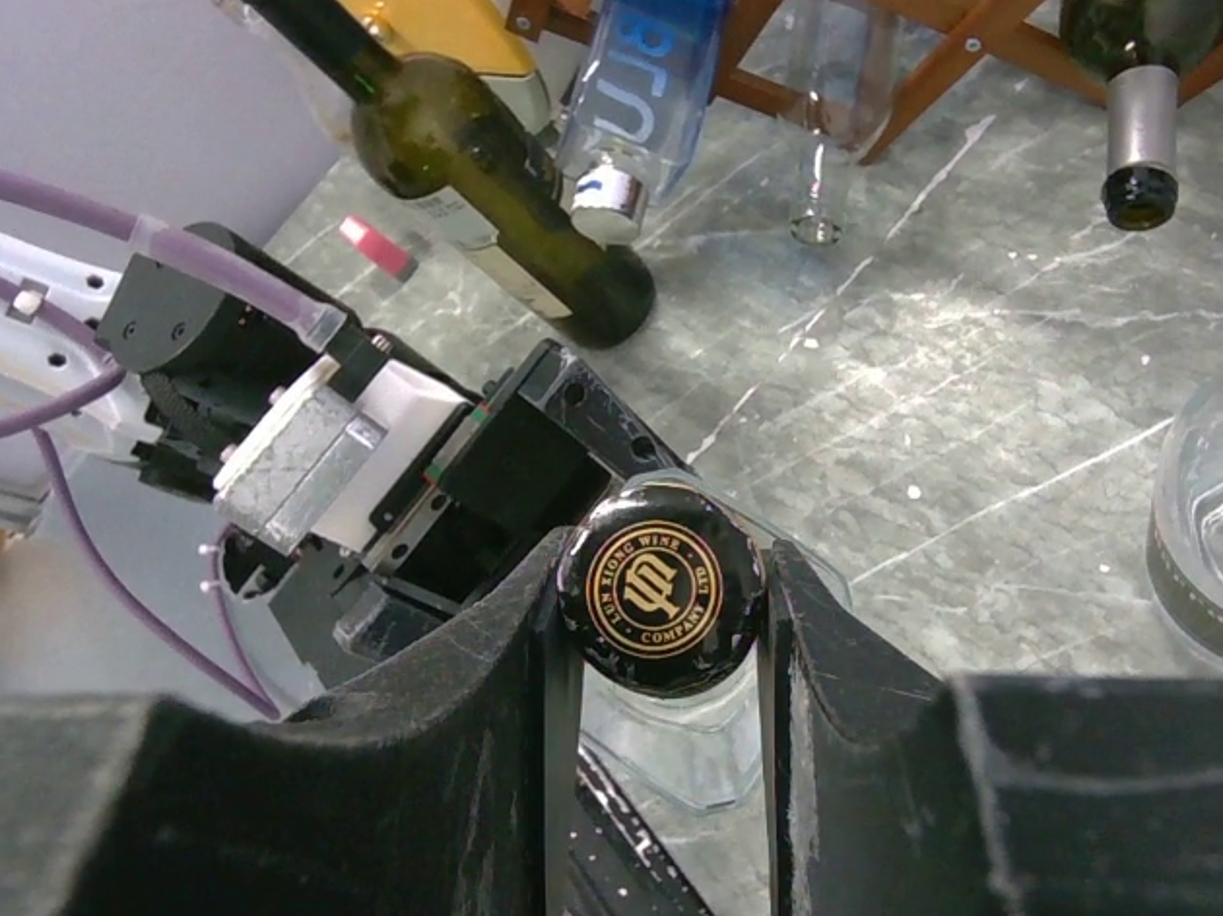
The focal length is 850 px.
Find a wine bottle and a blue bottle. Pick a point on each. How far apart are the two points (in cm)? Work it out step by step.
Wine bottle: pixel (445, 150), depth ≈ 40.3 cm
Blue bottle: pixel (651, 57), depth ≈ 40.2 cm
Gap across the image ≈ 10.8 cm
Depth gap = 40.3 − 40.2 = 0.1 cm
Total distance = √(gap across the image² + depth gap²) = √(10.8² + 0.1²) = 10.8 cm
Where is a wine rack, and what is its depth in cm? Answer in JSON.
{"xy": [983, 28], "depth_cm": 41.1}
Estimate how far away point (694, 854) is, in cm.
42.4
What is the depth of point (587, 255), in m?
0.493
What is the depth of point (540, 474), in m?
0.283
